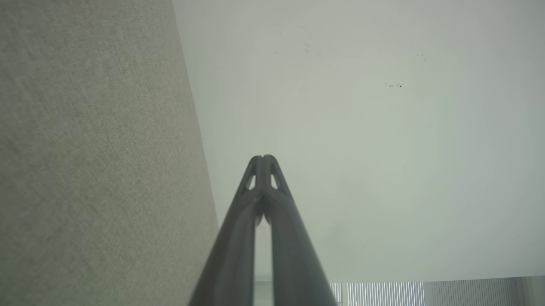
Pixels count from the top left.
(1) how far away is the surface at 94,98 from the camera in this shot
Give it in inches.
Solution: 6.2 inches
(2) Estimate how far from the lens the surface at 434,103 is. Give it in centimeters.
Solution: 59.6 centimeters
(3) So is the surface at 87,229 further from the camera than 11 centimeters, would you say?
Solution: yep
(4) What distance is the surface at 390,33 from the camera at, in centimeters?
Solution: 49.3 centimeters
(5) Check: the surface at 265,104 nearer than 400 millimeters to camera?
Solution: nope
